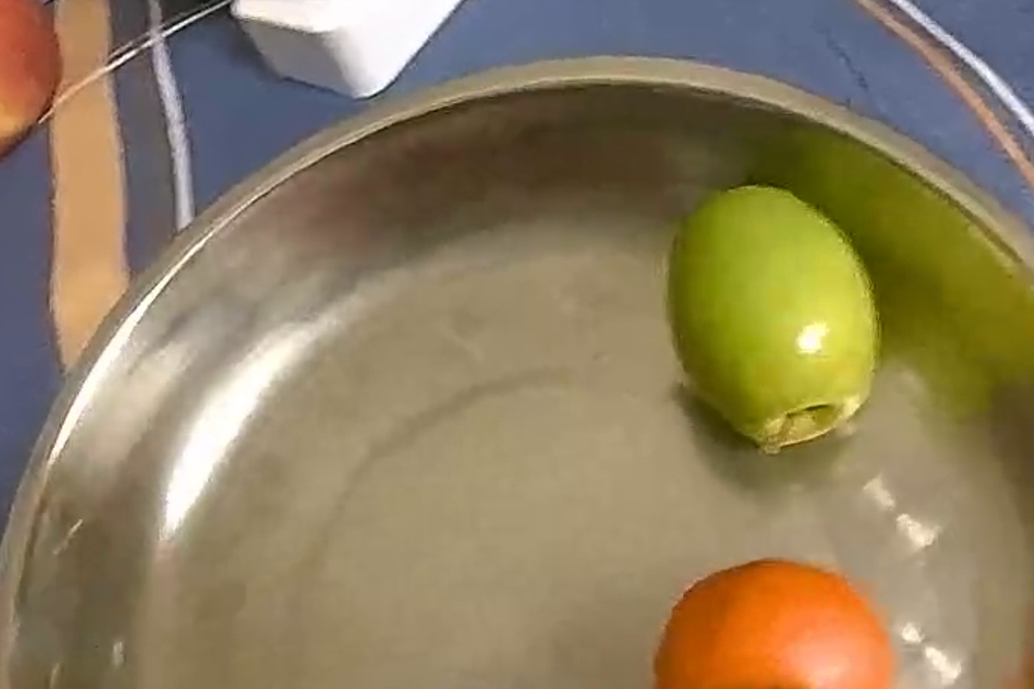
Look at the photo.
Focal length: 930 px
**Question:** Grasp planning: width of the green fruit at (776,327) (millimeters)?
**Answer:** 38

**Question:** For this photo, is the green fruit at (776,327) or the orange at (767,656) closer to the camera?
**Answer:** orange

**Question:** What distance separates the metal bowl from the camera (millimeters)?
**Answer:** 205

